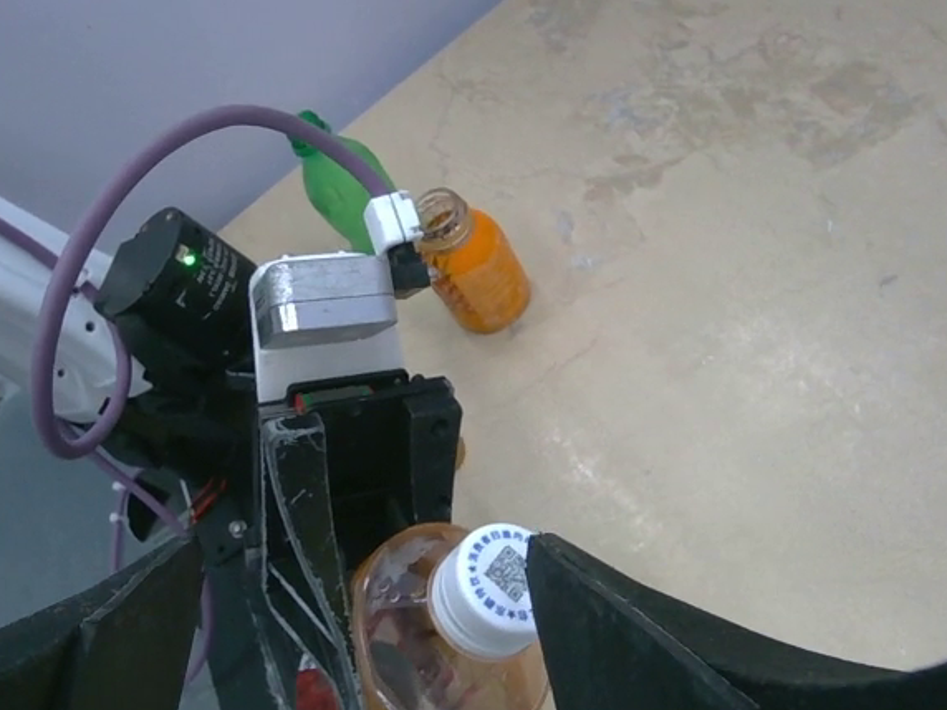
Turn the image a quarter turn anticlockwise: which of the white cap at 482,603 or the small orange bottle at 477,272 is then nearer the right-hand edge? the white cap
If both were the same real size, which would look bigger in the photo: the white cap at 482,603 or the small orange bottle at 477,272? the white cap
If the white cap at 482,603 and the small orange bottle at 477,272 swapped places, would the white cap at 482,603 look bigger to the camera afterward? no
If I slice the image with a vertical cut through the gripper, which piece, left or right, would contain the small orange bottle at 477,272? right
